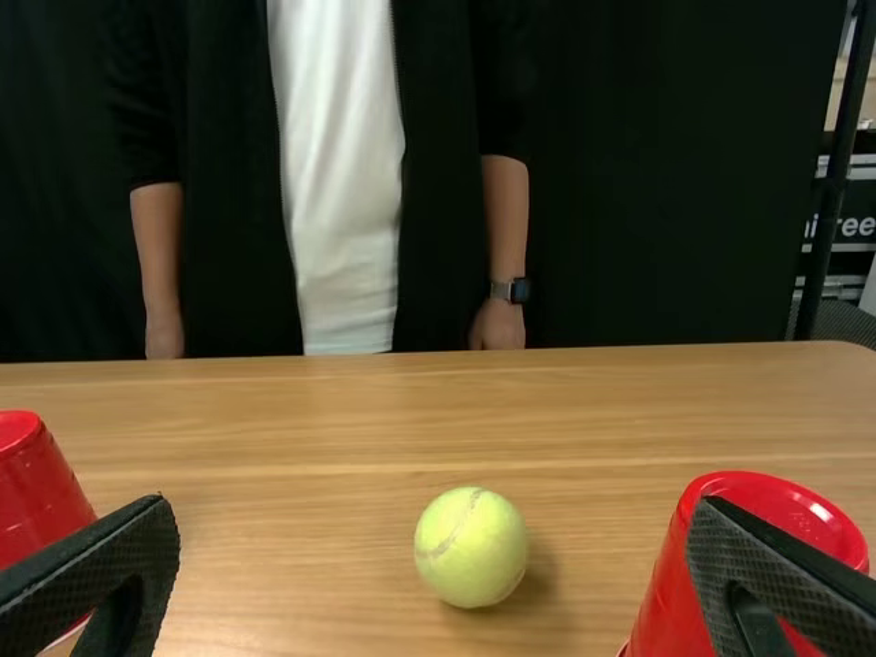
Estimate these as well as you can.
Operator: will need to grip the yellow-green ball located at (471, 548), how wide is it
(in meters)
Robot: 0.064 meters
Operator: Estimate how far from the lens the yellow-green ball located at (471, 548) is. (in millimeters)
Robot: 279 millimeters
